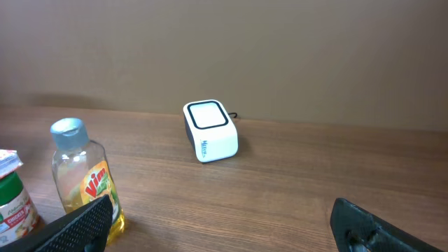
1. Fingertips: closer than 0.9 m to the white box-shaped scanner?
yep
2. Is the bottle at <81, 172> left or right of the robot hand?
left
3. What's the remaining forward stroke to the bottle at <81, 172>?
about 0.129 m
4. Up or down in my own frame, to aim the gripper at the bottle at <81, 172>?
down
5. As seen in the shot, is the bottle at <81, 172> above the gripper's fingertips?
yep
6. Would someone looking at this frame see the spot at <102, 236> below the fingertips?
yep
